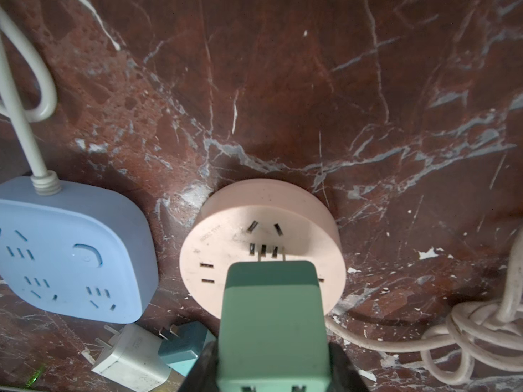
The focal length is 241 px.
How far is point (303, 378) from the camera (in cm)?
7.9
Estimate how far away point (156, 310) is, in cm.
22.3
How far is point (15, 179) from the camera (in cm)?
14.7
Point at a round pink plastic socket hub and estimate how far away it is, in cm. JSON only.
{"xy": [218, 237], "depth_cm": 13.2}
